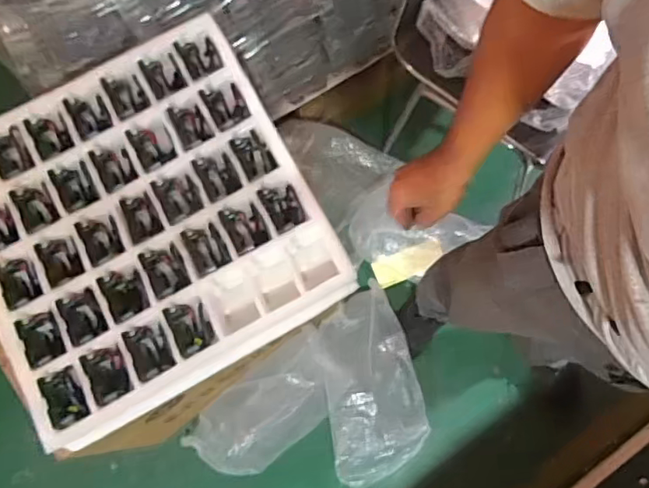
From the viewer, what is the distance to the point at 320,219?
2.743ft

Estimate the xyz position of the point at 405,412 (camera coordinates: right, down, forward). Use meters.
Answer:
(0.195, 0.401, 1.243)

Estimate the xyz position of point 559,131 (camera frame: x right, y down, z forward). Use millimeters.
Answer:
(438, -208, 982)

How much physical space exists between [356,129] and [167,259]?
831mm

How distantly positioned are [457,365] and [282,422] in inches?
17.84

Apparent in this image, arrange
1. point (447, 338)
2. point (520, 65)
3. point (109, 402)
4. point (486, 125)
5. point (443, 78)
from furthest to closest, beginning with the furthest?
point (447, 338), point (443, 78), point (109, 402), point (486, 125), point (520, 65)

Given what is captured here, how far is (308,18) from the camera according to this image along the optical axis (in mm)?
1220

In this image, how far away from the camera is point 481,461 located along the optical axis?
1.312 metres

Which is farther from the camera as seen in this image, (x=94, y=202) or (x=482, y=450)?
(x=482, y=450)

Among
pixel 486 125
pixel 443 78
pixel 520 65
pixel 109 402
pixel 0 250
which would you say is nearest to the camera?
pixel 520 65

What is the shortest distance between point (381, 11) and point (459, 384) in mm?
911

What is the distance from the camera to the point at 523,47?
431 millimetres

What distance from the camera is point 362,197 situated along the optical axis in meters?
1.431

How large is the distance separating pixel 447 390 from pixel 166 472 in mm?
734

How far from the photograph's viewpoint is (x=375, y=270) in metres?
1.397

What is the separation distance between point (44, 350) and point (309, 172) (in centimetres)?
77.4

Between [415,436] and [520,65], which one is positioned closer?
[520,65]

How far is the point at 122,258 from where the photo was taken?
87.9 centimetres

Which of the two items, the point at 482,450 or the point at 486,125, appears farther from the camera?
the point at 482,450

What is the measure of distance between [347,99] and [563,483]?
113.7 cm

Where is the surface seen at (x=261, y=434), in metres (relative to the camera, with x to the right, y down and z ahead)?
(-0.139, 0.428, 1.201)

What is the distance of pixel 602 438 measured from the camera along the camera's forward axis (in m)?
1.214

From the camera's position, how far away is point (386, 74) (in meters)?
1.500
